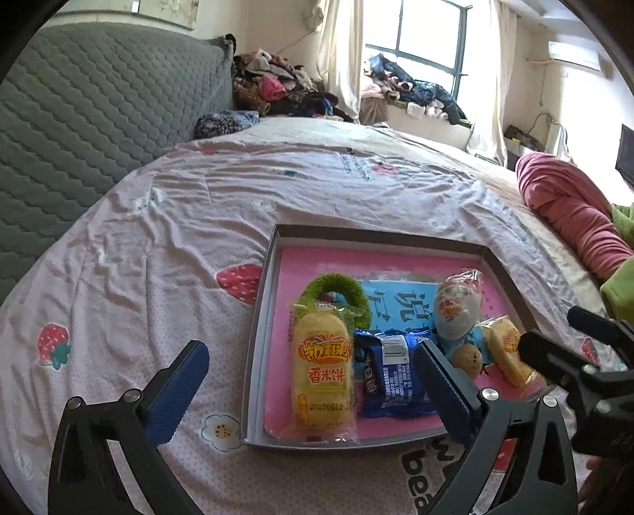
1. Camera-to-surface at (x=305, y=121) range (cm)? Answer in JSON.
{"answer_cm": 110.4}
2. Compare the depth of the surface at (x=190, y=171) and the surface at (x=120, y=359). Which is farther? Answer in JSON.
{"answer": "surface at (x=190, y=171)"}
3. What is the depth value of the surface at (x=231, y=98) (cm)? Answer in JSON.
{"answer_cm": 110.1}
